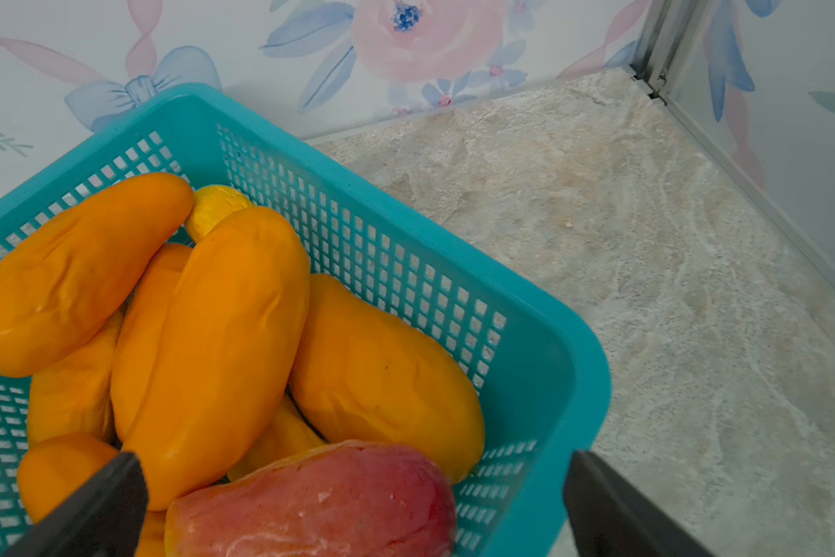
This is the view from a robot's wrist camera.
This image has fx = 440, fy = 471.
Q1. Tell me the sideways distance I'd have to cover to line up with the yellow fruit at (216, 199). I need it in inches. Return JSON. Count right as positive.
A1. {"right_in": -4.7}

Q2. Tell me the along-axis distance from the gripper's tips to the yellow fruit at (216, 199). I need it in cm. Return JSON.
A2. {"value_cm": 25.9}

